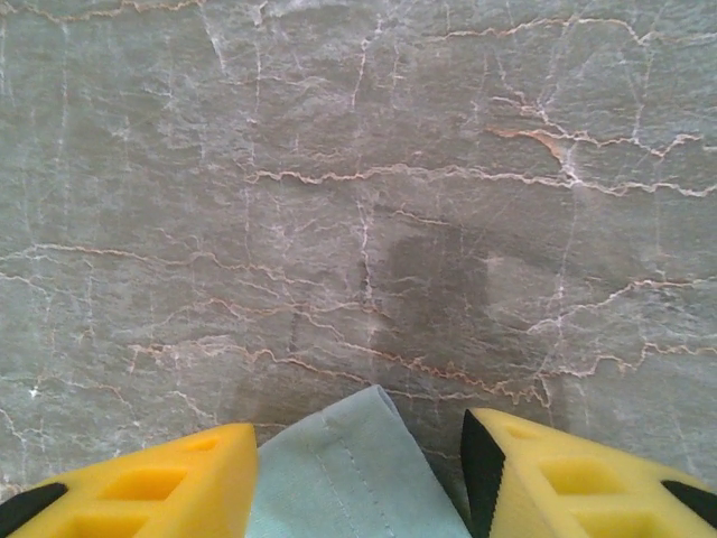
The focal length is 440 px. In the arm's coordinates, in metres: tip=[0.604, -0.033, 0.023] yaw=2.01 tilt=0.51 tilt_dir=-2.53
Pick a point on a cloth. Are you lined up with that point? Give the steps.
Cloth: at (347, 473)
Spot straight below the gripper: (358, 433)
Gap right in the image ~ -0.002 m
Gap up in the image ~ -0.008 m
Image right, in the arm's axes = (cos(yaw), sin(yaw)) = (cos(2.01), sin(2.01)) = (-0.425, 0.905)
Image up, in the arm's axes = (-sin(yaw), cos(yaw)) = (-0.905, -0.425)
Move = gap right * image right + gap up * image up = -0.002 * (-0.425, 0.905) + (-0.008) * (-0.905, -0.425) = (0.008, 0.002) m
Target = tip + move = (0.604, -0.033) + (0.008, 0.002) = (0.612, -0.031) m
Length of the move = sqrt(0.008**2 + 0.002**2) = 0.008 m
Lined up (within 0.02 m)? 0.008 < 0.02, so yes
